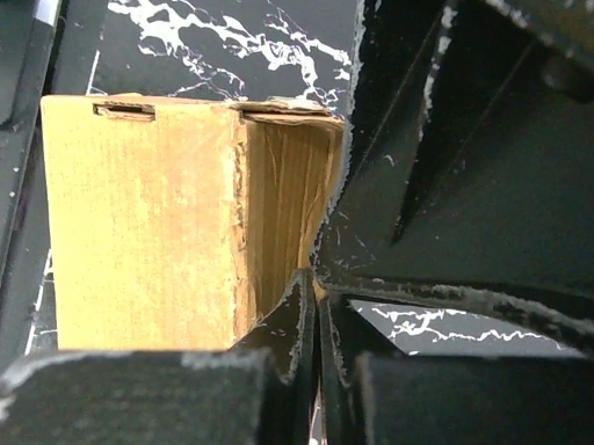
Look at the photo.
Question: How far is the spot at pixel x=221, y=240 from me, looking through this camera?
Answer: 112 mm

Question: How far is the spot at pixel x=270, y=122 from me, looking through this camera?
Answer: 110 mm

Question: How far is the spot at pixel x=430, y=337 from me, looking through this camera?
Answer: 407 mm

Question: How far is the spot at pixel x=138, y=179 from me, looking through this camera?
Answer: 114 mm

Question: How far is the spot at pixel x=110, y=125 from me, looking through this camera?
Answer: 113 mm

Question: How far is the spot at pixel x=252, y=189 from me, looking through this camera?
Answer: 108 mm

Question: What is the distance between the camera and the spot at pixel x=287, y=78?
Answer: 357 mm

Question: Distance of the spot at pixel x=430, y=337 relative to the spot at pixel x=138, y=179?
Answer: 354 mm

